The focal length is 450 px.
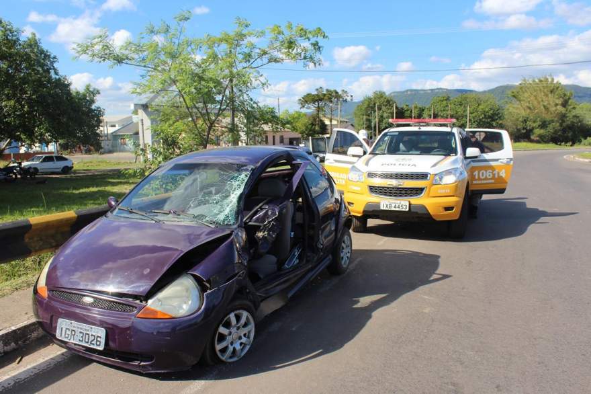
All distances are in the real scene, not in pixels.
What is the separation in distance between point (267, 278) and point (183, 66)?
786cm

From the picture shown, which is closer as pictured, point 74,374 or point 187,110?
point 74,374

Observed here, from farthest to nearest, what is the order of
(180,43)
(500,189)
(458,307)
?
(180,43)
(500,189)
(458,307)

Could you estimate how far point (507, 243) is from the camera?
24.6 ft

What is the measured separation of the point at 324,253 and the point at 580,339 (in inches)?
99.7

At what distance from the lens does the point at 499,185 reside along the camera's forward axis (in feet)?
29.9

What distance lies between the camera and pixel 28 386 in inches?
127

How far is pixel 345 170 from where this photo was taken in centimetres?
965

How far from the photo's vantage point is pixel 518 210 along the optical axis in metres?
10.7

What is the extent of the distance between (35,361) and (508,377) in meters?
3.65

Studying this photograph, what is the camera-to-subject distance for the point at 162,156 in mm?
10086

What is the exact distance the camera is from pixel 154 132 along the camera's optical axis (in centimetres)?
1141

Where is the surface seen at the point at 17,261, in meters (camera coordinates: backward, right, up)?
(-5.57, -3.45, -0.80)

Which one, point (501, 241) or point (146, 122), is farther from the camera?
point (146, 122)

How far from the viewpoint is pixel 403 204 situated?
7.36 metres

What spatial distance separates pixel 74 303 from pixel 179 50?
926cm

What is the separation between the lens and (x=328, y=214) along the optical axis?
5281mm

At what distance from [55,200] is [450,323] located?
1468cm

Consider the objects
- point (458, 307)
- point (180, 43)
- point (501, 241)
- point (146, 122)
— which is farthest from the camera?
point (146, 122)

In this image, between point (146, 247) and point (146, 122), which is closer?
point (146, 247)

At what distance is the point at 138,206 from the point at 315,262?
6.34ft

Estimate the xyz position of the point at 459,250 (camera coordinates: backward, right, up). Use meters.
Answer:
(-7.09, 2.59, -0.84)

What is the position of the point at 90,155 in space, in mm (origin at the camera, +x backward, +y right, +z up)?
(-72188, -32937, 6630)
